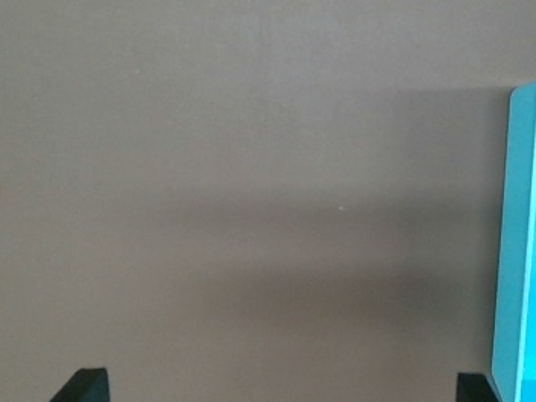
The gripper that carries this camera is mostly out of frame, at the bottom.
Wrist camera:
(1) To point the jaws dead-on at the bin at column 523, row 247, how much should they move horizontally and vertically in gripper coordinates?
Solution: Right by 18.1 centimeters; down by 4.3 centimeters.
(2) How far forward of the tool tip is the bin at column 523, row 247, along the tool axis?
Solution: 33.5 centimeters.
